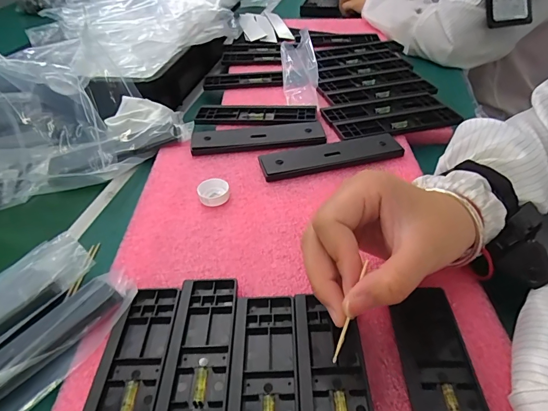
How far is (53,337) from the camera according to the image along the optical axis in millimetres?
262

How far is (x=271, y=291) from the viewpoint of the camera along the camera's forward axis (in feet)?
0.96

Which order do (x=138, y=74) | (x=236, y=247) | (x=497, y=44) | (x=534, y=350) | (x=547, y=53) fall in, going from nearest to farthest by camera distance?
(x=534, y=350) → (x=236, y=247) → (x=138, y=74) → (x=497, y=44) → (x=547, y=53)

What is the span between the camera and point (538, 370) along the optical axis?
206 millimetres

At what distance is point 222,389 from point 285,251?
0.408ft

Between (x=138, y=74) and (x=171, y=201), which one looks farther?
(x=138, y=74)

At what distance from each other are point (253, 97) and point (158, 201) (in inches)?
10.50

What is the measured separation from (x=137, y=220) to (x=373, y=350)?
0.785 ft

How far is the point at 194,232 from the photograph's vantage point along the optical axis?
0.35m

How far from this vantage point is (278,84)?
0.58 meters

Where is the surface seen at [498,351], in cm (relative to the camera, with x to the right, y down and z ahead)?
(14.9, 9.7, 24.6)

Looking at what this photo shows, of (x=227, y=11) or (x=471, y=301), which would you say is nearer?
(x=471, y=301)

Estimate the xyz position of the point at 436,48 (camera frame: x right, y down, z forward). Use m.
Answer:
(0.283, -0.272, 0.648)

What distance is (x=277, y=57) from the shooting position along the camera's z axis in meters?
0.66

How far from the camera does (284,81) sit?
575 mm

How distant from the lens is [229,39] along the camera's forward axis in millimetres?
695

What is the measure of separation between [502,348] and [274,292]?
16.1 centimetres

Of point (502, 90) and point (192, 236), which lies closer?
point (192, 236)

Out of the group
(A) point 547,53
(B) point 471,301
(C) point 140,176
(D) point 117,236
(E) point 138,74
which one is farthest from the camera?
(A) point 547,53

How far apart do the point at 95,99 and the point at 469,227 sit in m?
0.48

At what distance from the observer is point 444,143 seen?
47.3 centimetres

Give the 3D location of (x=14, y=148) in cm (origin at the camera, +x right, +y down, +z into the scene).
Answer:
(-34.6, -7.6, 50.5)
